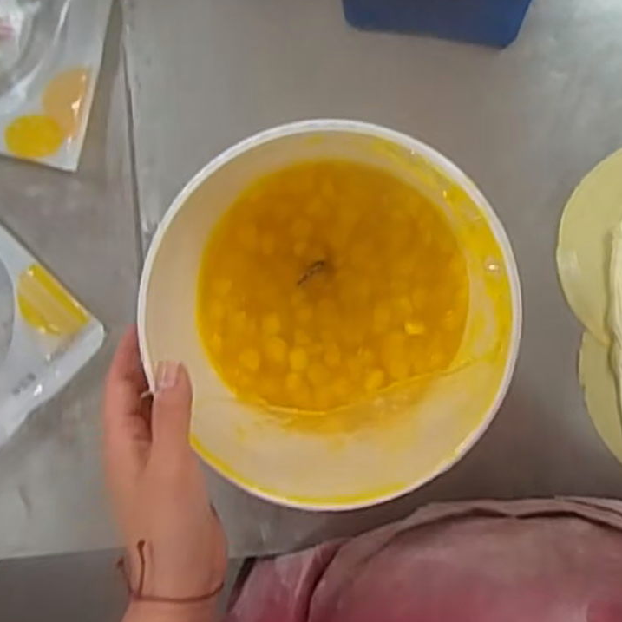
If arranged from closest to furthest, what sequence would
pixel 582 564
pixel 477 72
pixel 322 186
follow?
1. pixel 582 564
2. pixel 322 186
3. pixel 477 72

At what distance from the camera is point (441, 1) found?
1.697 feet

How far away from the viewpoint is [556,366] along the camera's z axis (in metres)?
0.55

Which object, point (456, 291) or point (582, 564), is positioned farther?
point (456, 291)

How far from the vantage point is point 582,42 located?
51.6 cm

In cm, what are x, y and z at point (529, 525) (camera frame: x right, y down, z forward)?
(13.2, 12.3, 44.1)

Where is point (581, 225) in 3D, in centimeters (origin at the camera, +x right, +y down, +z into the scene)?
(21.3, -6.9, 53.1)

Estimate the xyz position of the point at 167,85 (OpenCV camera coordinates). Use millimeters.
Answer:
(-114, -183, 541)

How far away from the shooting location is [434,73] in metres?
0.53

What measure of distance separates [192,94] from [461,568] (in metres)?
0.38

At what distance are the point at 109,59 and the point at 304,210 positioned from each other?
0.21 meters

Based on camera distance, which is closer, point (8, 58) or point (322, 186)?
point (322, 186)

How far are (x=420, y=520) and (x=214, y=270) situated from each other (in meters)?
0.21

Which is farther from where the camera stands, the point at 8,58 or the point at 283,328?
the point at 8,58

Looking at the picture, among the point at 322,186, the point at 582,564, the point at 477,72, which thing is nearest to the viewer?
the point at 582,564

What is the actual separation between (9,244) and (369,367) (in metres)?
0.30

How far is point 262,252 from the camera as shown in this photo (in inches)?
18.44

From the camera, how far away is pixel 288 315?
47.6 cm

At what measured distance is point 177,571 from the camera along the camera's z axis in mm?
364

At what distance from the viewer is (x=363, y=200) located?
46.2cm

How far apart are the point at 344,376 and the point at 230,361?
2.99 inches

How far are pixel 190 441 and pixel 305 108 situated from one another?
296 millimetres

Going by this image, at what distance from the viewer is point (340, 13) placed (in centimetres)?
52.3
